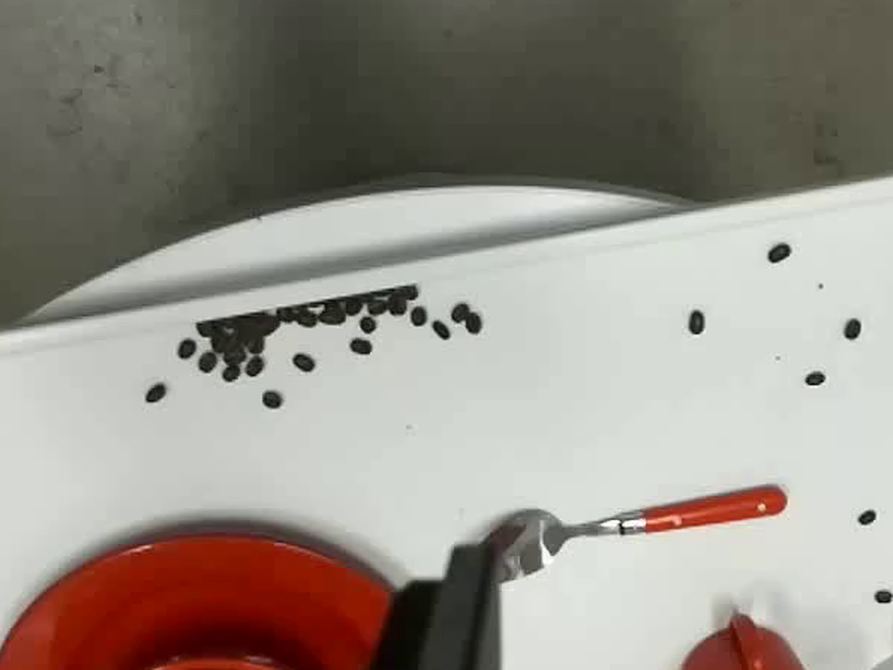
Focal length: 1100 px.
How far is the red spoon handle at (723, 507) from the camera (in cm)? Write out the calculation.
True size ~ 8.5 cm
Opposite edges: (643, 520), (785, 498)
Size in the image = sqrt((785 - 643)**2 + (520 - 498)**2) = 144 px
Distance = focal length * true size / size in the image = 1100 * 8.5 / 144 = 64.9 cm
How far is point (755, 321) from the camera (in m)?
0.597
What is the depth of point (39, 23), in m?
1.225
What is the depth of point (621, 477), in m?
0.632
